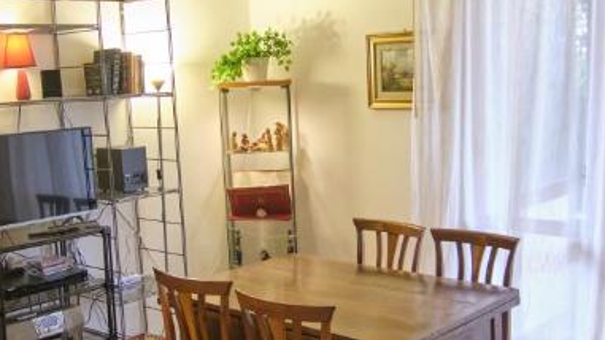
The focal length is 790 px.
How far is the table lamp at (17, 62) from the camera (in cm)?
378.3
